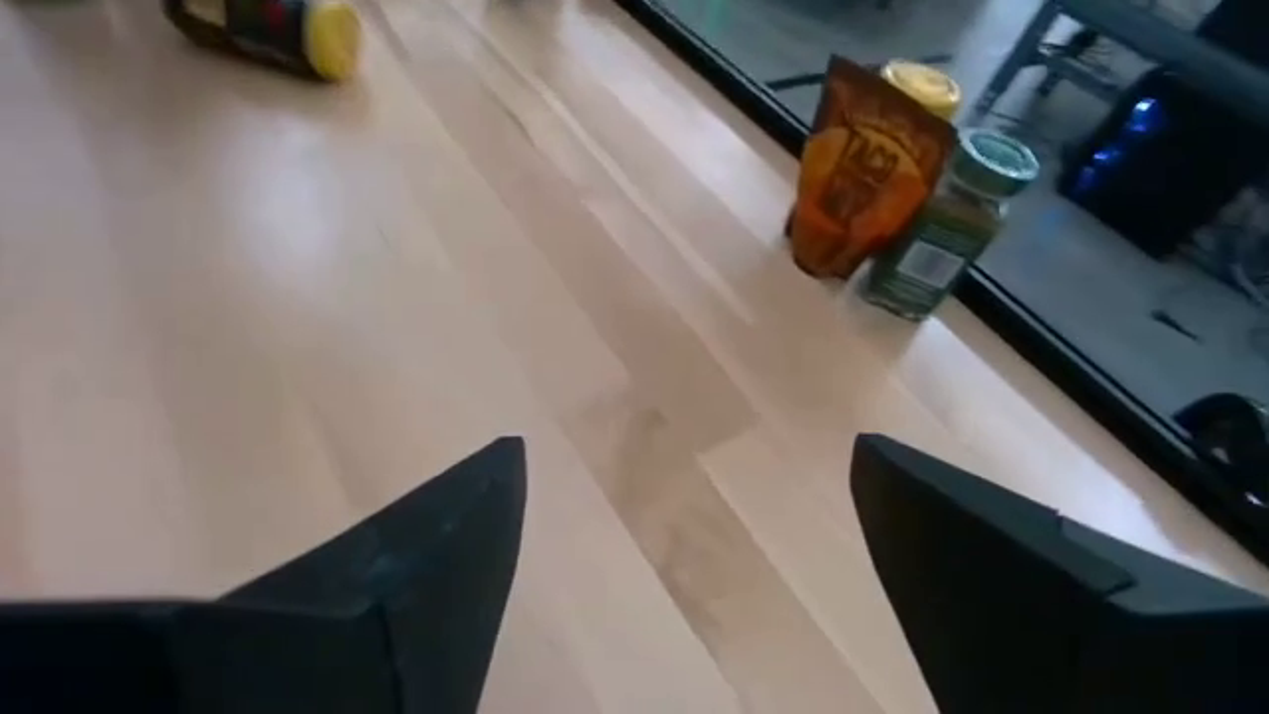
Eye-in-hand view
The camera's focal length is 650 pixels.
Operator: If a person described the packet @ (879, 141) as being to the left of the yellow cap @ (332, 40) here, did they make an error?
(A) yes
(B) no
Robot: (A)
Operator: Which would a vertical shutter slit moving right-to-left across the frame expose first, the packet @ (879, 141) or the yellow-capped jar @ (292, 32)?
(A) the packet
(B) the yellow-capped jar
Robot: (A)
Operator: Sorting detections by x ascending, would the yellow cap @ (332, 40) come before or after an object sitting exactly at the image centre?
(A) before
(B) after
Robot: (A)
